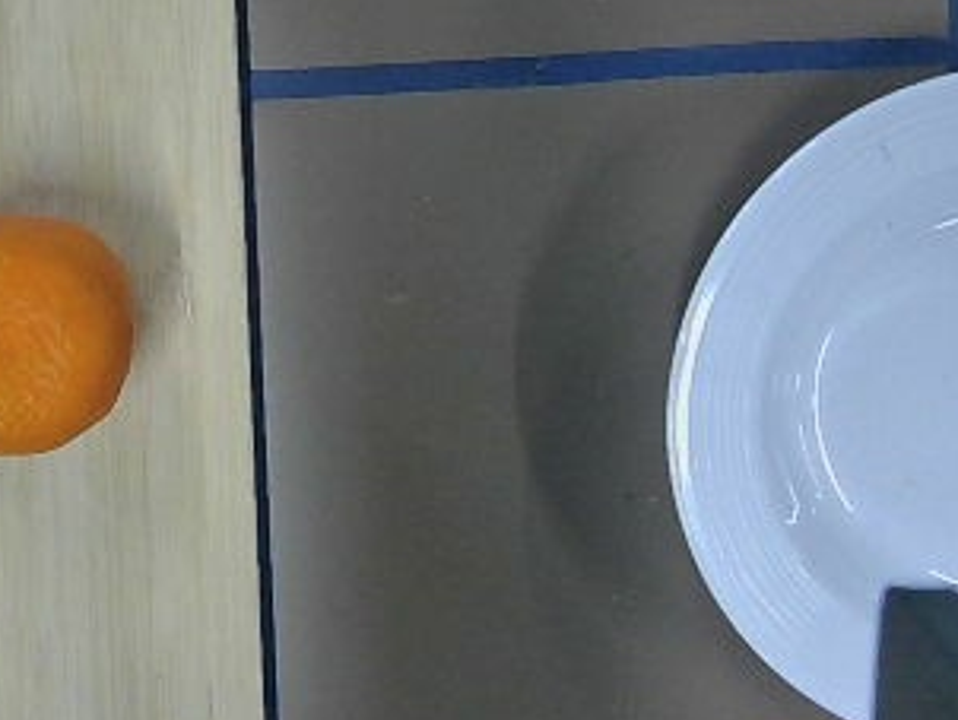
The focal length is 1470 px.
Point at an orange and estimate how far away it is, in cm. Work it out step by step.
Pixel: (14, 337)
Edge pixels: (15, 217), (15, 455)
Span in the image = 455 - 217 = 238 px
True span ≈ 7.1 cm
Distance from the camera = focal length * true span / span in the image = 1470 * 7.1 / 238 = 43.9 cm
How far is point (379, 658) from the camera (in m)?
0.505
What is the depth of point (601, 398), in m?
0.497
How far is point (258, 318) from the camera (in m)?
0.495
